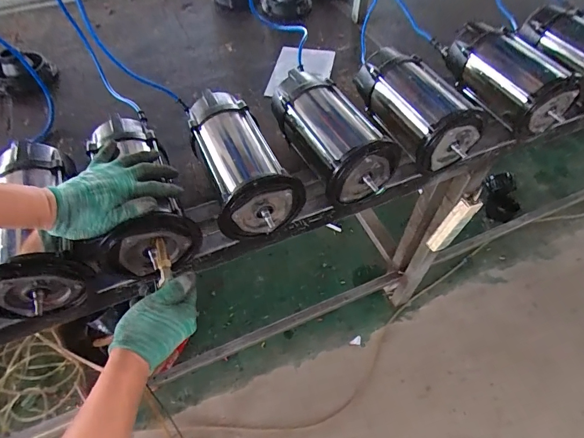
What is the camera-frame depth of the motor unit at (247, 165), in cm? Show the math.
Edge pixels: (219, 91), (268, 235)
True size across the view ~ 26.0 cm
Size in the image = sqrt((268 - 219)**2 + (235 - 91)**2) = 152 px
Focal length ~ 370 px
Distance = focal length * true size / size in the image = 370 * 26.0 / 152 = 63.3 cm
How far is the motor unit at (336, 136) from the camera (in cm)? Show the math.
Edge pixels: (277, 87), (380, 188)
True size across the view ~ 26.3 cm
Size in the image = sqrt((380 - 277)**2 + (188 - 87)**2) = 144 px
Distance = focal length * true size / size in the image = 370 * 26.3 / 144 = 67.6 cm
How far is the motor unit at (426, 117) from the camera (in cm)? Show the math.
Edge pixels: (360, 66), (466, 155)
True size across the view ~ 26.3 cm
Size in the image = sqrt((466 - 360)**2 + (155 - 66)**2) = 138 px
Distance = focal length * true size / size in the image = 370 * 26.3 / 138 = 70.5 cm
